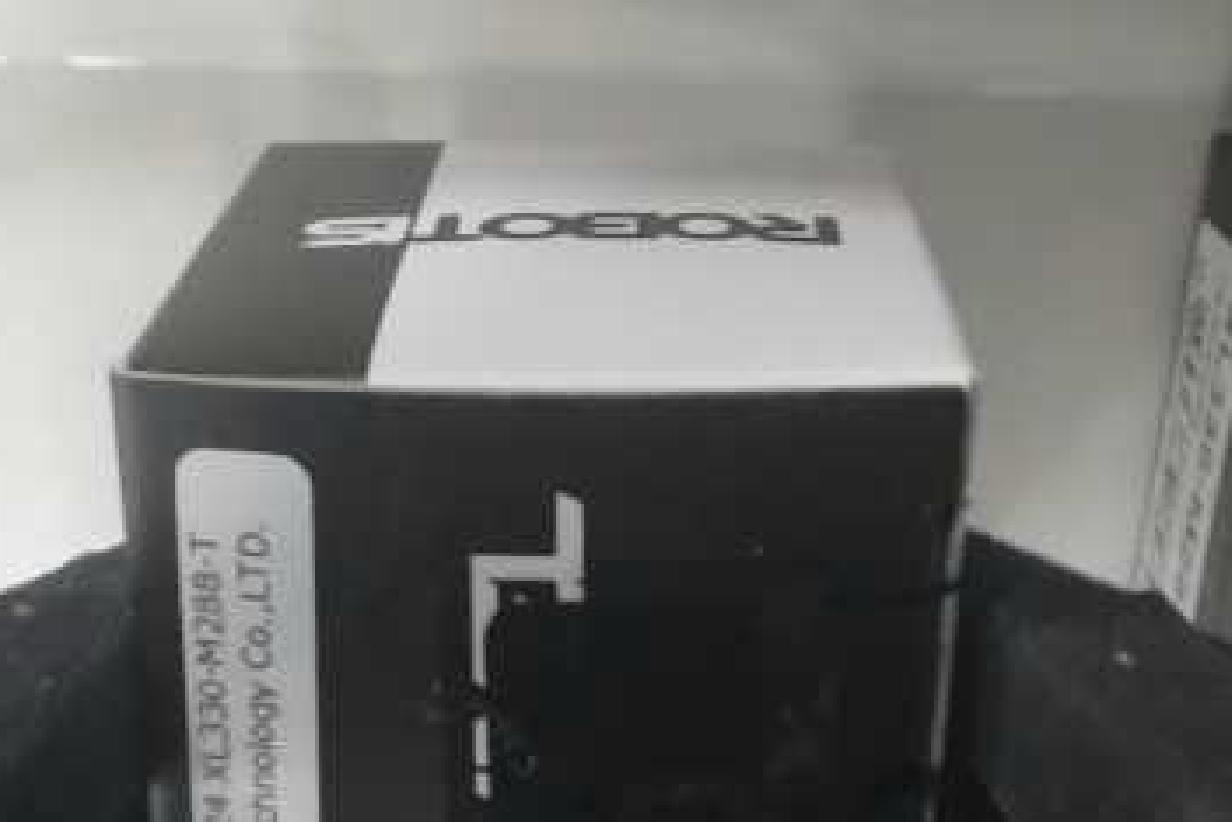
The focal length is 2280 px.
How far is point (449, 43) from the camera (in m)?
0.187
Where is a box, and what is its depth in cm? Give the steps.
Location: (547, 459)
Endpoints: (152, 687), (943, 687)
Span in the image = 943 - 152 = 791 px
Real span ~ 4.4 cm
Distance from the camera = focal length * real span / span in the image = 2280 * 4.4 / 791 = 12.7 cm
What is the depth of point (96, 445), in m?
0.204
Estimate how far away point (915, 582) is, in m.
0.122
